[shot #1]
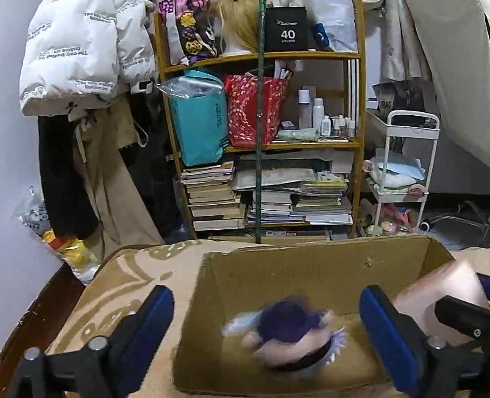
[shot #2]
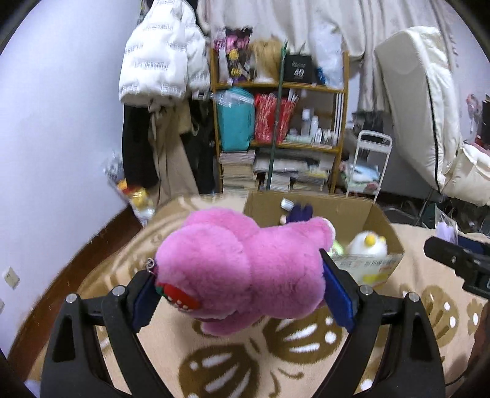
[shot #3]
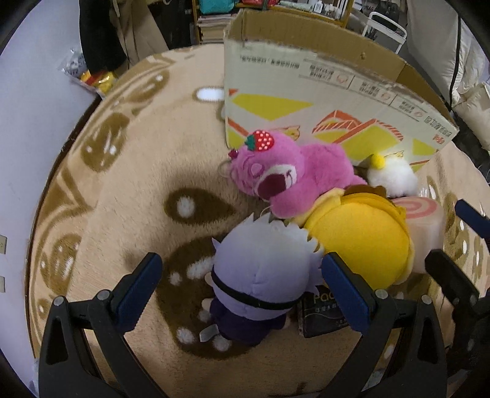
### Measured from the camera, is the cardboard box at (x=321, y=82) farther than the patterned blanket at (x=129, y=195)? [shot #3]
no

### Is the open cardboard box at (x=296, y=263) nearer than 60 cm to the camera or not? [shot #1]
yes

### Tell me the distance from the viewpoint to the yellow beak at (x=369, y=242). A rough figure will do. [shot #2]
approx. 20 cm

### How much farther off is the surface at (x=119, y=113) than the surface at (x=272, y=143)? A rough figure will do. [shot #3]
approx. 9 cm

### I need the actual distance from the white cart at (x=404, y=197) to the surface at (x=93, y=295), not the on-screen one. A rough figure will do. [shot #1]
approx. 89 cm

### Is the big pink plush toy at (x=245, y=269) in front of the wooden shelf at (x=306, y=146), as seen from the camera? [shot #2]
yes

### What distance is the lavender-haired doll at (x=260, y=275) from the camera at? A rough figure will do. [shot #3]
approx. 10 cm

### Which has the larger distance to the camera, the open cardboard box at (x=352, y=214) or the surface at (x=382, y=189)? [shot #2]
the surface at (x=382, y=189)

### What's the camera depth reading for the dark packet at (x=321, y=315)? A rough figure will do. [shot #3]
approx. 12 cm

